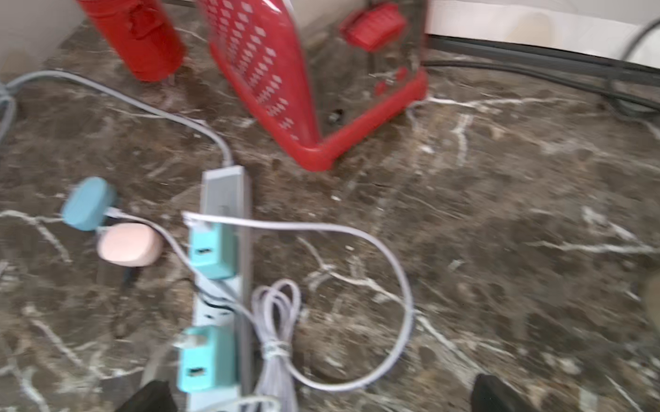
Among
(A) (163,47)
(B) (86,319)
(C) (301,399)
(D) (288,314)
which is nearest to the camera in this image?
(C) (301,399)

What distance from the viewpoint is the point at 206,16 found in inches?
13.77

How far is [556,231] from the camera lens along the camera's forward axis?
0.305 meters

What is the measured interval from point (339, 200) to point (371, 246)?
0.198 ft

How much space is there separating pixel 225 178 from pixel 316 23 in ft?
0.570

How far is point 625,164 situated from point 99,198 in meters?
0.567

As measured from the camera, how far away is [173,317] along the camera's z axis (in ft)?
1.012

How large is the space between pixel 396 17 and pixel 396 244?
187 mm

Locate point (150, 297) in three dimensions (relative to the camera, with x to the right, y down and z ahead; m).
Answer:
(-0.188, 0.089, 0.320)

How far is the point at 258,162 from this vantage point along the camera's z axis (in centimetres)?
38.1

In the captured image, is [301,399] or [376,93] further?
[376,93]

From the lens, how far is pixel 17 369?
0.301 metres

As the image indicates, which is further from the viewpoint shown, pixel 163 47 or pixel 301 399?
pixel 163 47

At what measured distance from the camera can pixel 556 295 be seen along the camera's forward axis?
0.920 ft

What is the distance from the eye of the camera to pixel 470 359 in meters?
0.265

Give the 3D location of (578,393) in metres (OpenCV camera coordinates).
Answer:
(0.194, 0.138, 0.247)

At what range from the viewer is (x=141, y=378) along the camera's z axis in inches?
11.25

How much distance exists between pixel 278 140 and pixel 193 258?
0.163 m

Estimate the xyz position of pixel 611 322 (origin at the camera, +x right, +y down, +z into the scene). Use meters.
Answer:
(0.236, 0.091, 0.266)

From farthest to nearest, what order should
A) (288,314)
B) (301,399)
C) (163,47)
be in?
(163,47)
(288,314)
(301,399)

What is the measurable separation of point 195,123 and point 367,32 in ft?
0.882

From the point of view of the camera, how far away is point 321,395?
0.872ft
